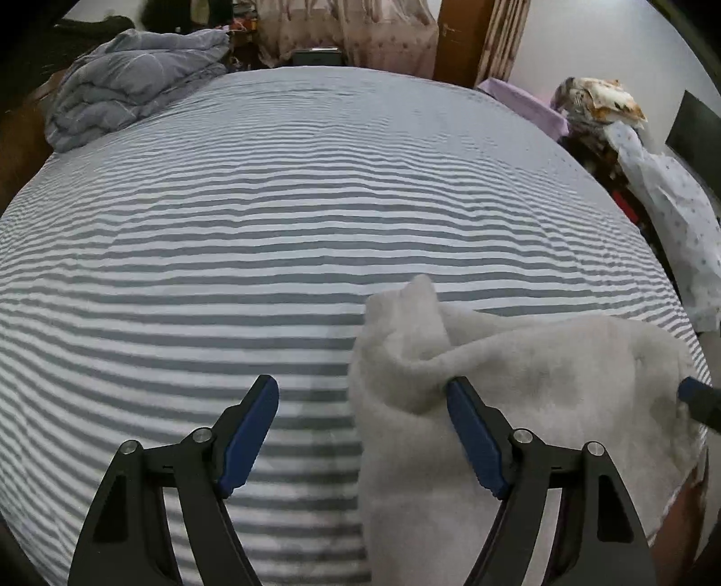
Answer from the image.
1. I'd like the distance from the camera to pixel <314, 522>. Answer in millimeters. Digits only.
130
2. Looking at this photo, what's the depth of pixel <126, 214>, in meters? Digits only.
0.256
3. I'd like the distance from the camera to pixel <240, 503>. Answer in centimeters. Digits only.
12.9
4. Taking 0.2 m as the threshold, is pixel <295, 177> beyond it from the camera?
Yes.
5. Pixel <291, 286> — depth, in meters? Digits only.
0.216
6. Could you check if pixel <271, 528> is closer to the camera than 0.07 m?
No.
